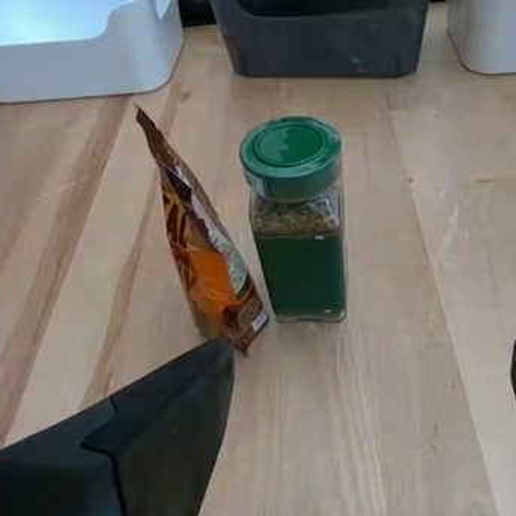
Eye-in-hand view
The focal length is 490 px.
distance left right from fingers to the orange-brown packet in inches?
left 2.5

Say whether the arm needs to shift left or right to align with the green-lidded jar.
left

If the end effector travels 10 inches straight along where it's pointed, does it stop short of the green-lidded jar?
No.

